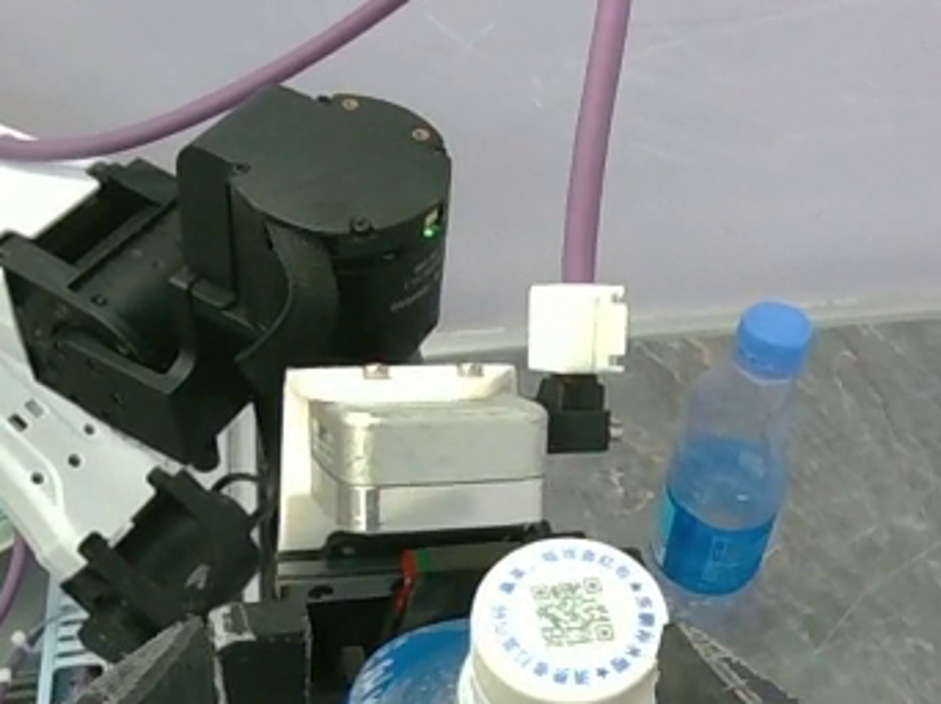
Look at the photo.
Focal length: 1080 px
**Are you pointing at the white cap @ (568, 614) closely enough that the miss is under 0.8 centimetres? True or false?**
false

**Horizontal alignment with the blue cap @ (774, 334) requires moving which way, left or right?**
Easy: right.

**How much reach is still needed along the approach axis to get level with the blue cap @ (774, 334)? Use cm.**
29.0 centimetres from the fingertips.

